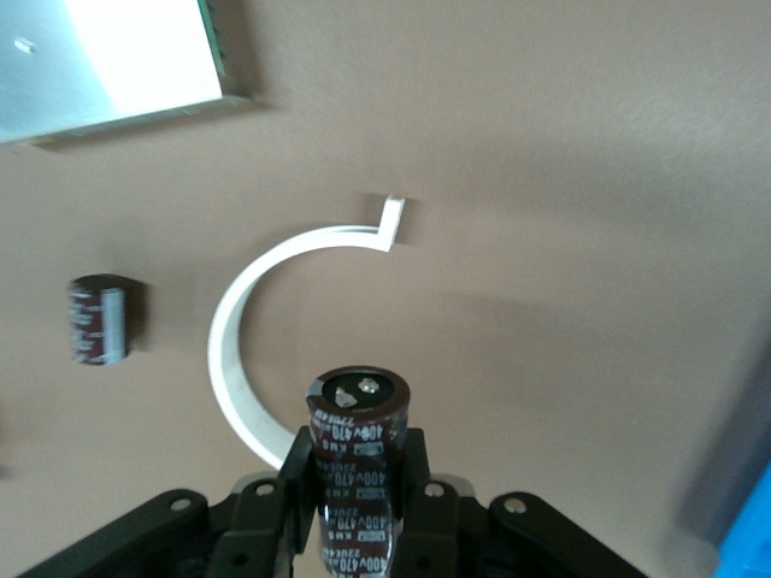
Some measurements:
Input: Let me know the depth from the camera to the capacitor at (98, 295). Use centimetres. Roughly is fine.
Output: 25 cm
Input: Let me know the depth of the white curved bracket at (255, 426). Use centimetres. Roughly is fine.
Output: 29 cm
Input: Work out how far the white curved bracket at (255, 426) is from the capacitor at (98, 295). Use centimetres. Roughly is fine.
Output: 12 cm
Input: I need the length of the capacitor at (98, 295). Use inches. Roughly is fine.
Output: 2 in
